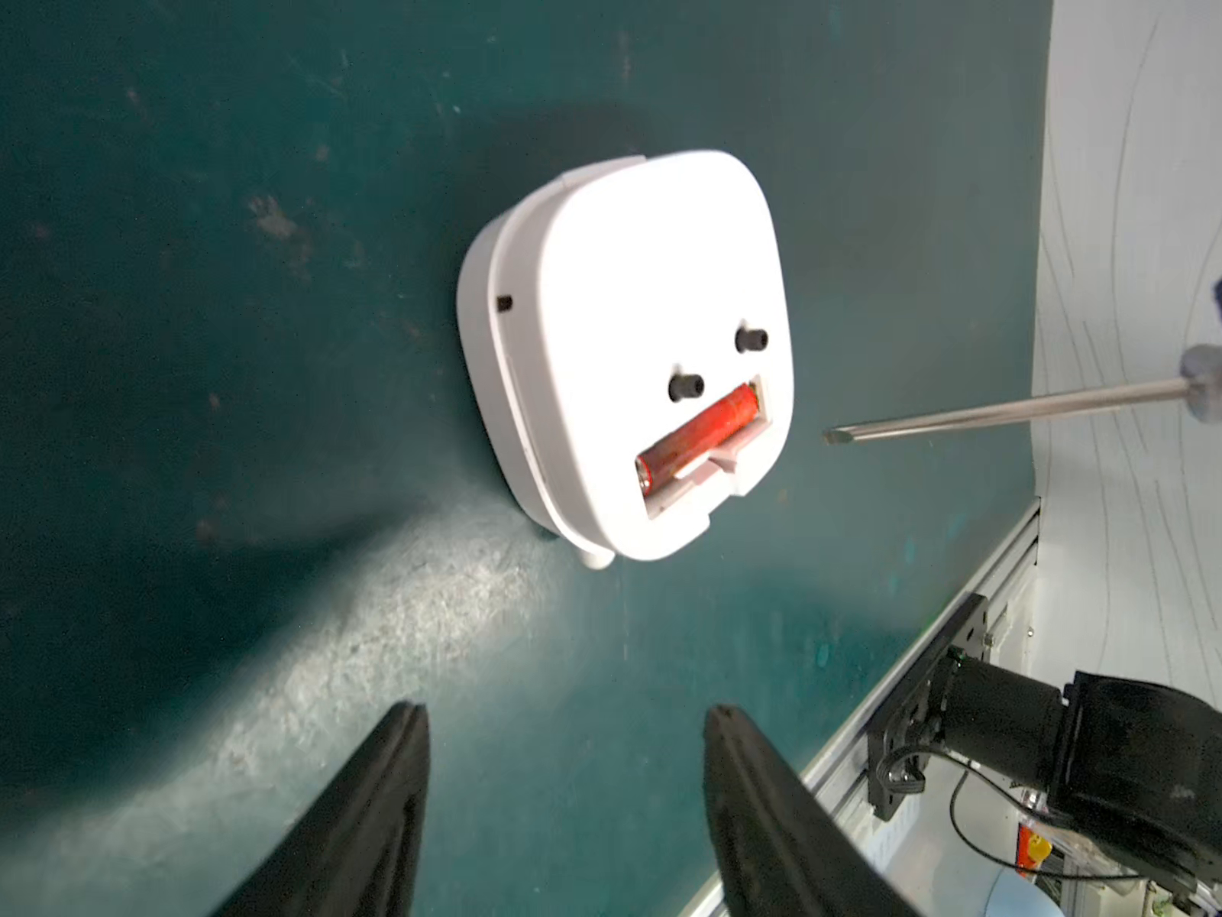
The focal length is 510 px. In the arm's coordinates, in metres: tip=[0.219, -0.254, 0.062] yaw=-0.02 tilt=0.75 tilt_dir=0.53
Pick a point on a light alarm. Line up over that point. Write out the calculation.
Light alarm: pixel (635, 277)
Going straight down, the gripper lands at: (448, 633)
Error right in the image ≈ 0.031 m
Error up in the image ≈ 0.084 m
Image right, in the arm's axes = (cos(yaw), sin(yaw)) = (cos(-0.02), sin(-0.02)) = (1.000, -0.020)
Image up, in the arm's axes = (-sin(yaw), cos(yaw)) = (0.020, 1.000)
Move = error right × image right + error up × image up = 0.031 × (1.000, -0.020) + 0.084 × (0.020, 1.000) = (0.033, 0.083) m
New position = tip + move = (0.219, -0.254) + (0.033, 0.083) = (0.252, -0.171) m
Distance to move = √(0.033² + 0.083²) = 0.089 m
Lined up before moving (within 0.02 m)? 0.089 ≥ 0.02, so no
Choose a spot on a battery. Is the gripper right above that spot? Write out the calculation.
Battery: pixel (703, 438)
Going straight down, the gripper lands at: (448, 633)
Error right in the image ≈ 0.059 m
Error up in the image ≈ 0.047 m
Image right, in the arm's axes = (cos(yaw), sin(yaw)) = (cos(-0.02), sin(-0.02)) = (1.000, -0.020)
Image up, in the arm's axes = (-sin(yaw), cos(yaw)) = (0.020, 1.000)
Move = error right × image right + error up × image up = 0.059 × (1.000, -0.020) + 0.047 × (0.020, 1.000) = (0.060, 0.046) m
New position = tip + move = (0.219, -0.254) + (0.060, 0.046) = (0.279, -0.208) m
Distance to move = √(0.060² + 0.046²) = 0.076 m
Lined up (within 0.02 m)? 0.076 ≥ 0.02, so no
